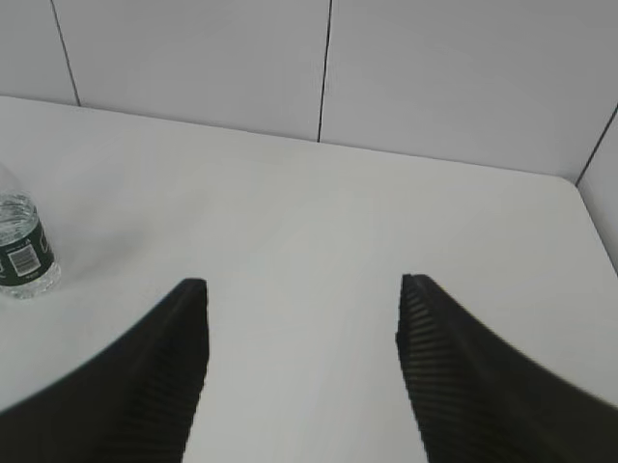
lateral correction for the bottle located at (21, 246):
Left.
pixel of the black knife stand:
Not in frame.
